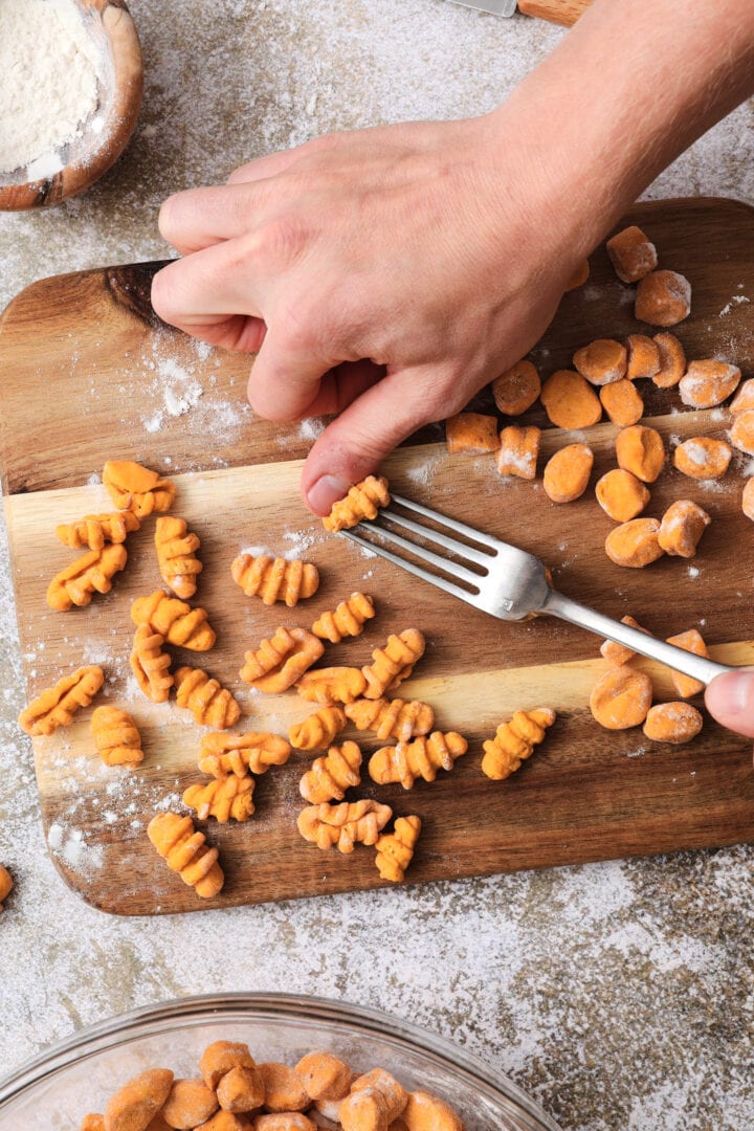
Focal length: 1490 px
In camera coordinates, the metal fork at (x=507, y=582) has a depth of 0.492 metres.
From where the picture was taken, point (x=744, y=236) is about 0.512 metres away.
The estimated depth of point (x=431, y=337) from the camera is 0.459 metres.
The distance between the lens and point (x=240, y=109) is 0.556 metres.
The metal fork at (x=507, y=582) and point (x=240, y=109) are 0.209 metres apart.
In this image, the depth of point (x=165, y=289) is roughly 0.483 metres.
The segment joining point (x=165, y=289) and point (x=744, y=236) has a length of 0.198 metres.
